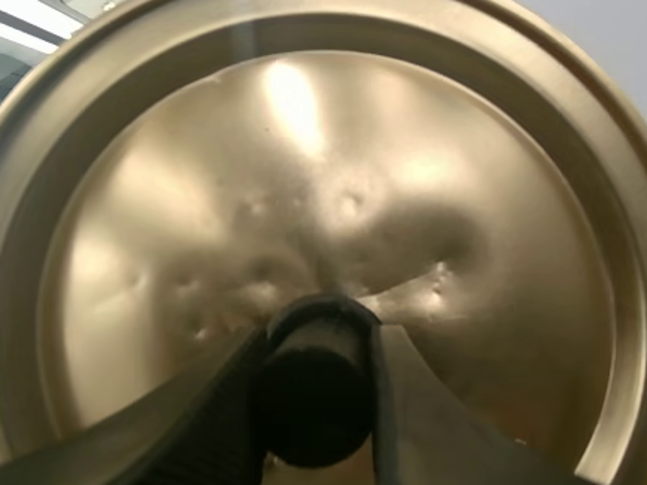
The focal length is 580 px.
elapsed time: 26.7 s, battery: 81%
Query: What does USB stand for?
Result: Universal Serial Bus
Query: Estimate how far from the lens the point @ (315, 388) is. Give it in m. Roughly is fine.
Result: 0.11
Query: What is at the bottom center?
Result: It is a dark, rounded cylindrical object, seen between the gripper's parts.
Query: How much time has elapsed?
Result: 26.7 seconds
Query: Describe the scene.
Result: A round, shiny, gold-toned metal surface with a raised rim fills most of the view, and it has several small dents. A dark cylindrical object and blurry gripper parts are in front of it at the bottom. Bright lights show in the top left corner.
